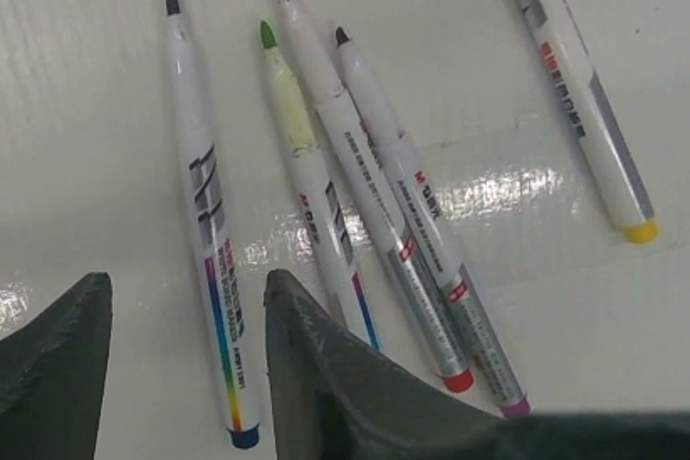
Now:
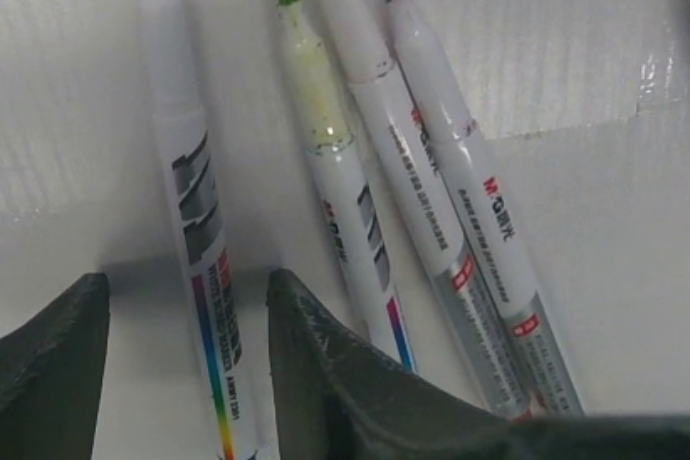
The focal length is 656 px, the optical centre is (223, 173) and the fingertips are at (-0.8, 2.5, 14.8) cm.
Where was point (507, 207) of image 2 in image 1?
[433, 193]
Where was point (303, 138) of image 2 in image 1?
[283, 145]
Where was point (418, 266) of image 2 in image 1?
[373, 248]
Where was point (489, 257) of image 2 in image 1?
[424, 234]
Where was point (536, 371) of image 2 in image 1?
[470, 331]
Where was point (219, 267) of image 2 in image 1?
[225, 250]
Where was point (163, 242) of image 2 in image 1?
[180, 234]
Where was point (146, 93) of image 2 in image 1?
[169, 114]
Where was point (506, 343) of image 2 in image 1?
[444, 308]
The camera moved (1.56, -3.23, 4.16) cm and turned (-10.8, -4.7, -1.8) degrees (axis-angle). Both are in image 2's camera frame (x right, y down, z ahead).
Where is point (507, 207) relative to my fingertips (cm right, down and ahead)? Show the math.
Match in image 1: (433, 193)
Lens distortion: small
Without the rotation = (433, 193) rotated by (10.8, 4.7, 1.8) degrees = (498, 75)
Disparity in y = 75 - 207 = -132 px
Pixels from centre = 75 - 173 = -98 px
Depth = (focal length * move down - pixels from centre * move ahead) / disparity = (656 * (-3.23) - (-98) * 4.16) / (-132) = (-2118.88 - (-407.68)) / (-132) = -1711.2 / (-132) = 13.0 cm
Right of the camera = (x - centre x) * depth / focal length = (507 - 223) * 13.0 / 656 = 5.6 cm
Down from the camera = (y - centre y) * depth / focal length = (207 - 173) * 13.0 / 656 = 0.7 cm
From the fingertips = (right, down, depth) - fingertips = (5.6, 0.7, 13.0) - (-0.8, 2.5, 14.8) = (6.4, -1.8, -1.8) cm
If I closed now, would that point be between the fingertips? no
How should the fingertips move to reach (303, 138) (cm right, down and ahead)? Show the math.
Match in image 1: (283, 145)
Lens distortion: small
Without the rotation = (283, 145) rotated by (10.8, 4.7, 1.8) degrees = (343, 20)
Disparity in y = 20 - 138 = -118 px
Pixels from centre = 20 - 173 = -153 px
Depth = (focal length * move down - pixels from centre * move ahead) / disparity = (656 * (-3.23) - (-153) * 4.16) / (-118) = (-2118.88 - (-636.48)) / (-118) = -1482.4 / (-118) = 12.6 cm
Right of the camera = (x - centre x) * depth / focal length = (303 - 223) * 12.6 / 656 = 1.5 cm
Down from the camera = (y - centre y) * depth / focal length = (138 - 173) * 12.6 / 656 = -0.7 cm
From the fingertips = (right, down, depth) - fingertips = (1.5, -0.7, 12.6) - (-0.8, 2.5, 14.8) = (2.3, -3.2, -2.2) cm
If I closed now, would that point be between the fingertips? no
